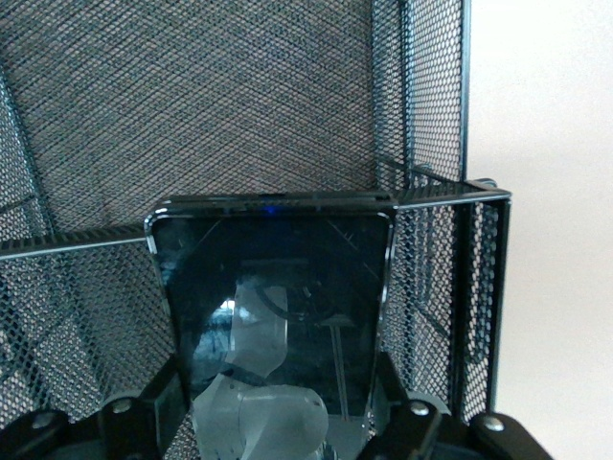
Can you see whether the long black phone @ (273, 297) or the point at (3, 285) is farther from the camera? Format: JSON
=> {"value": "point at (3, 285)"}
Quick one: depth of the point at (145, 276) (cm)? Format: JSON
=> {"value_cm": 27.2}
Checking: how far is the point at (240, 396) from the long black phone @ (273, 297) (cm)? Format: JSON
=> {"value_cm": 4.4}
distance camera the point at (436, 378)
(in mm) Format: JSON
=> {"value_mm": 212}
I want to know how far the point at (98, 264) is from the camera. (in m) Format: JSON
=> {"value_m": 0.265}
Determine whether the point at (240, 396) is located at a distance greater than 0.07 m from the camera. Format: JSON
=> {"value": true}
